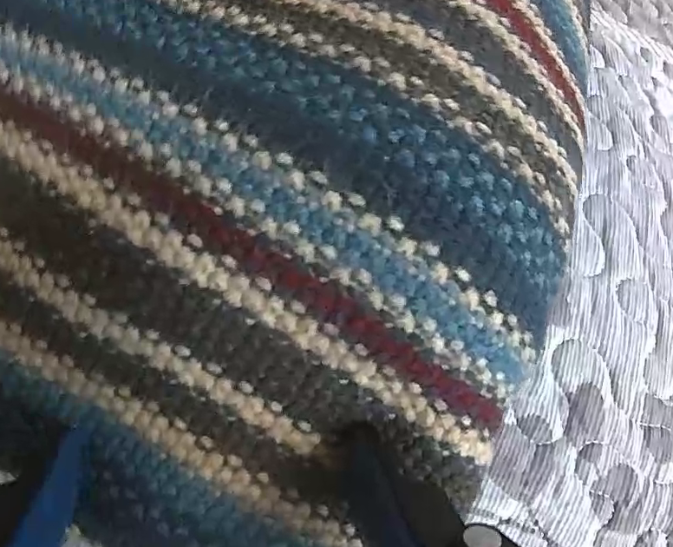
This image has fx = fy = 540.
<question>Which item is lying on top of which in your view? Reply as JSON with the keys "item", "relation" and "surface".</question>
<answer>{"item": "striped knitted fabric", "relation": "on", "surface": "grey quilted cover"}</answer>
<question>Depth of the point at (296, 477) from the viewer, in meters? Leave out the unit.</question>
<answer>0.106</answer>
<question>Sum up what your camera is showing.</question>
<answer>A multicoloured striped knit lies on a grey patterned quilted cover, with my gripper's fingers at the bottom of the view.</answer>
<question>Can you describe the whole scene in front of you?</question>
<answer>A chunky knitted textile with stripes of blue, cream, dark red and dark grey-brown fills most of the view. It lies on a pale grey quilted cover with a pattern of fine lines and rounded shapes. Dark gripper fingers, one with a blue part, reach in from the bottom edge.</answer>
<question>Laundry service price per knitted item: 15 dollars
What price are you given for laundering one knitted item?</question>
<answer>15 dollars</answer>
